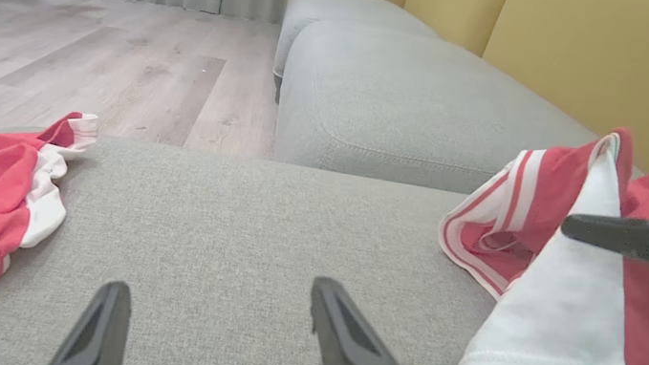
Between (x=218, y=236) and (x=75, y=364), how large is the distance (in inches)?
9.83

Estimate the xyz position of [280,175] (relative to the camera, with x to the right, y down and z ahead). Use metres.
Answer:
(-0.042, -0.007, 0.452)

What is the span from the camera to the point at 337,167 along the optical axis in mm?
706

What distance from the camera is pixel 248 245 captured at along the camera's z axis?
0.316 meters

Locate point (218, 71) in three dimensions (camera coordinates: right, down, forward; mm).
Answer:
(-492, -516, 2205)

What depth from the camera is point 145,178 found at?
1.243 ft

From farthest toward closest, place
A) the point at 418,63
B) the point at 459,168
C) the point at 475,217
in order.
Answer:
the point at 418,63
the point at 459,168
the point at 475,217

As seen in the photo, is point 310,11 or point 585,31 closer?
point 585,31

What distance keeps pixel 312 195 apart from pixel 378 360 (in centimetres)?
33.8

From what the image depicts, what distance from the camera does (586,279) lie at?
23.4cm

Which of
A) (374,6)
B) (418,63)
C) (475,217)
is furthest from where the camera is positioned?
(374,6)

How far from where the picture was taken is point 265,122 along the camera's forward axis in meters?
1.718

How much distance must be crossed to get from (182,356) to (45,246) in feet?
0.407

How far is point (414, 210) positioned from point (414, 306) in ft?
0.471

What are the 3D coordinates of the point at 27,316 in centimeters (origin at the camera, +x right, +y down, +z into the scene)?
(-15.4, 6.9, 21.2)

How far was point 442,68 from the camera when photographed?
114.4 cm

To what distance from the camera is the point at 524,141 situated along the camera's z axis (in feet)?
2.622

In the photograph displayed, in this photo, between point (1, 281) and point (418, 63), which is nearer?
point (1, 281)

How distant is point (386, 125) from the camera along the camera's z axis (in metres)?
0.746

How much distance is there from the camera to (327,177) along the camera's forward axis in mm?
477

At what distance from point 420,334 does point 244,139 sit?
1320 millimetres

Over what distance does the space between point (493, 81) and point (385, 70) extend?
0.279 m

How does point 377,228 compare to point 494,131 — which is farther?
point 494,131
